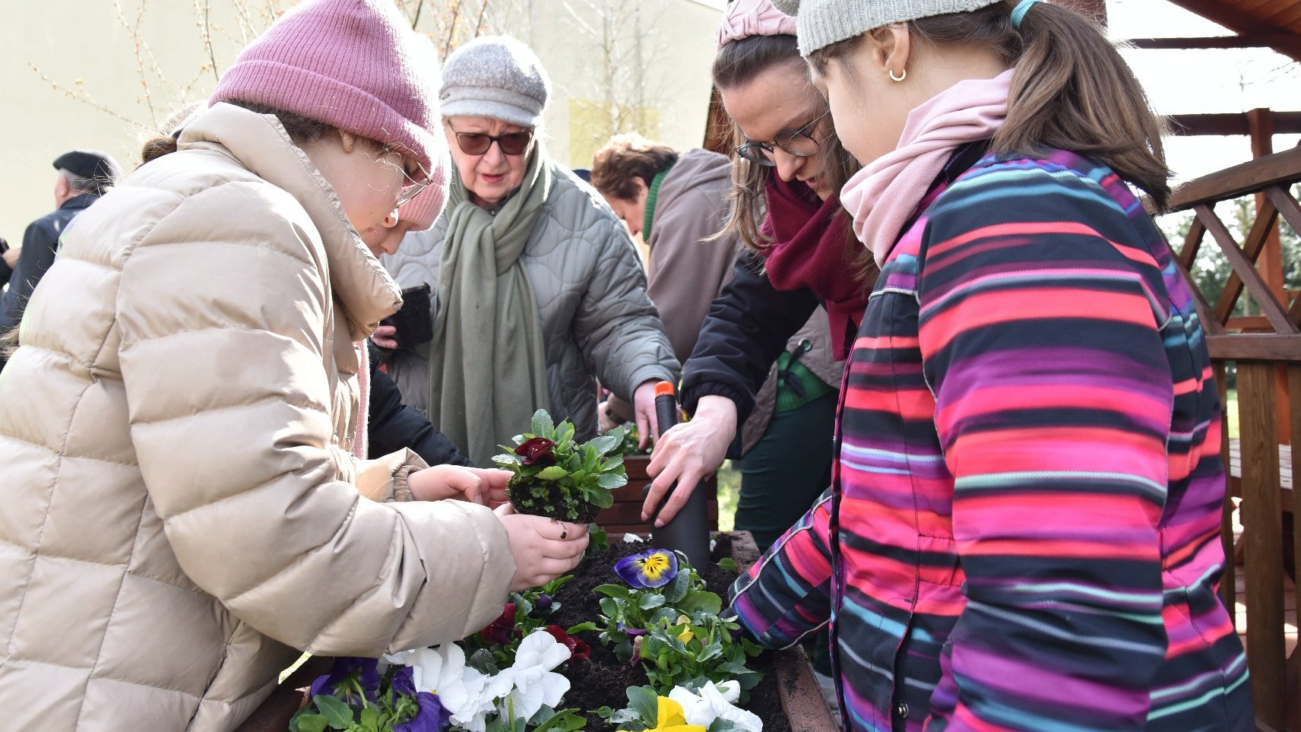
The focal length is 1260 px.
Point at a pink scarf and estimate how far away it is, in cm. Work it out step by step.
Location: (921, 158)
Edge pixels: (853, 231), (1010, 69)
Apparent size = √((1010 - 853)² + (231 - 69)²) = 226 px
Physical size ≈ 23.4 cm
Depth = focal length × physical size / apparent size = 1260 × 23.4 / 226 = 130.5 cm
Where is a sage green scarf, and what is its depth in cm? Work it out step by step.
Location: (489, 321)
Edge pixels: (476, 464), (533, 146)
Apparent size = √((533 - 476)² + (464 - 146)²) = 323 px
Physical size ≈ 64.5 cm
Depth = focal length × physical size / apparent size = 1260 × 64.5 / 323 = 251.6 cm
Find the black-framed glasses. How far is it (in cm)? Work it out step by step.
Location: (783, 142)
Edge pixels: (742, 156), (825, 116)
Apparent size = √((825 - 742)² + (156 - 116)²) = 92 px
Physical size ≈ 13.6 cm
Depth = focal length × physical size / apparent size = 1260 × 13.6 / 92 = 186.3 cm
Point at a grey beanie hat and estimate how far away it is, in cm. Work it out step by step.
Location: (495, 82)
Edge pixels: (442, 74), (549, 89)
Apparent size = √((549 - 442)² + (89 - 74)²) = 108 px
Physical size ≈ 20.7 cm
Depth = focal length × physical size / apparent size = 1260 × 20.7 / 108 = 241.5 cm
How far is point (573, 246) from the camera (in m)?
2.558
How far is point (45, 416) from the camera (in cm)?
134.0
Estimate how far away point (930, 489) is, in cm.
124.4
